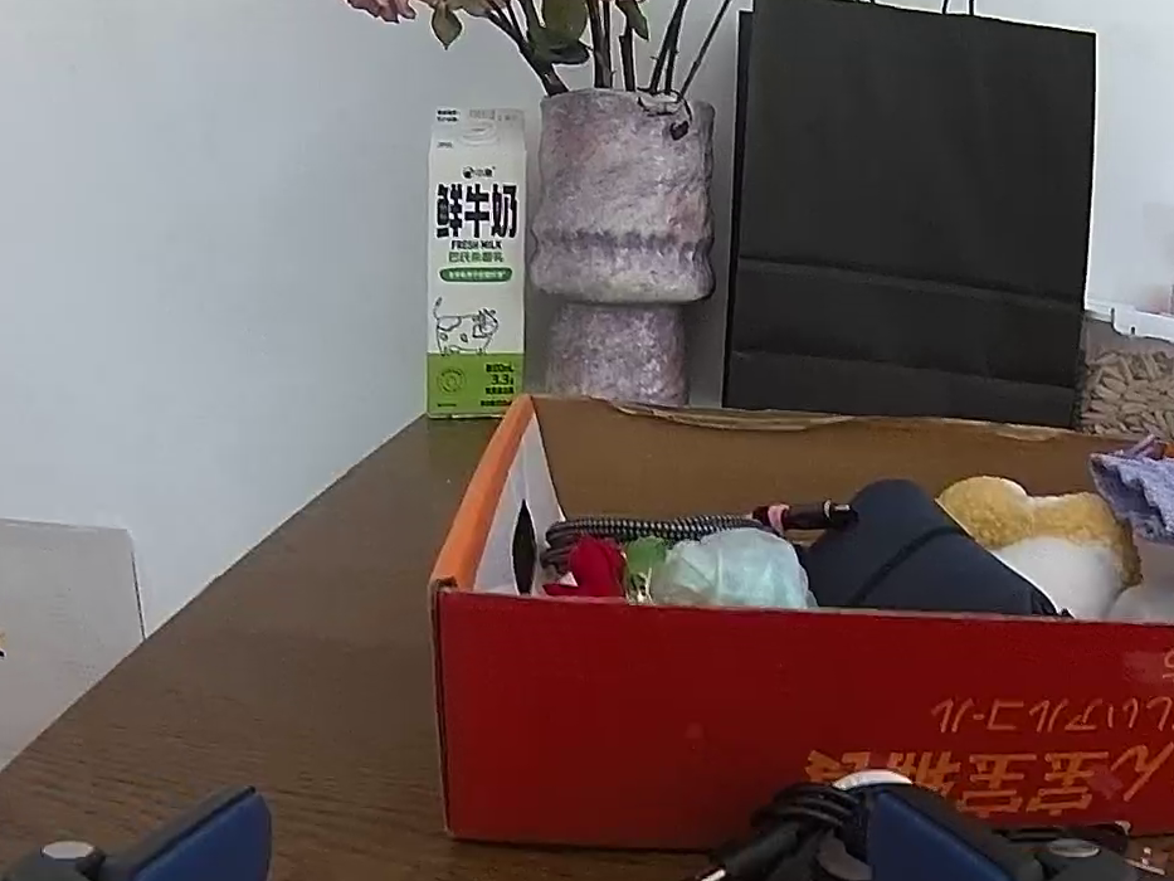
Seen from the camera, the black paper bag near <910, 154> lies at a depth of 57.4cm.
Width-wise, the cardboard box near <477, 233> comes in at 6.8cm.
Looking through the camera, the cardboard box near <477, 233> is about 64.6cm away.
